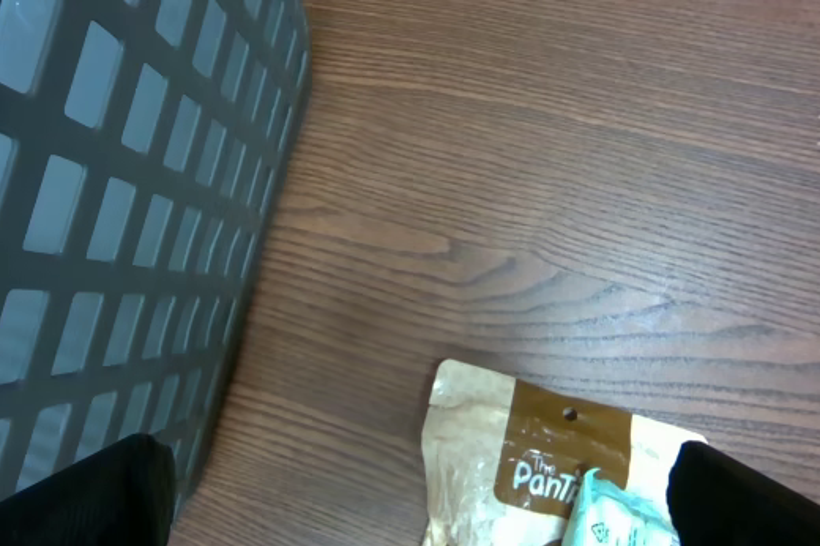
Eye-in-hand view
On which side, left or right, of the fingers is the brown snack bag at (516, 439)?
right

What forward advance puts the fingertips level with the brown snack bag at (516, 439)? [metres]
0.136

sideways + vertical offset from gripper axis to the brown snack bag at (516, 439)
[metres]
0.054 right, then 0.119 down

